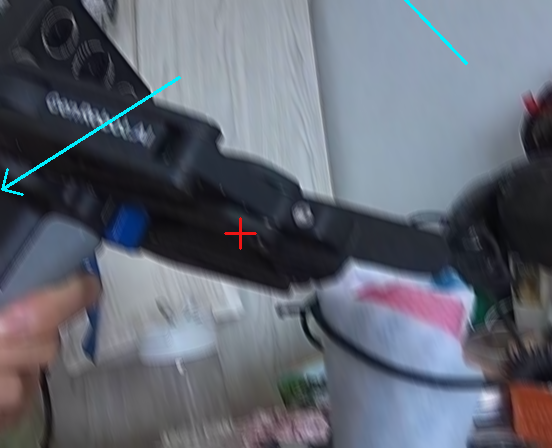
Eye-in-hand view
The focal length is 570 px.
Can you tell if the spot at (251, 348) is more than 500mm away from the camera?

Yes.

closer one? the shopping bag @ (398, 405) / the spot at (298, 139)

The shopping bag @ (398, 405).

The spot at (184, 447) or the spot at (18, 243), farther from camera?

The spot at (184, 447).

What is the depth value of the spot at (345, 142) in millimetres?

~1161mm.

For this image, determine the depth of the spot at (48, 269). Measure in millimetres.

~191mm.

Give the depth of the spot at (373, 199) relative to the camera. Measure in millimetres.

~1084mm.

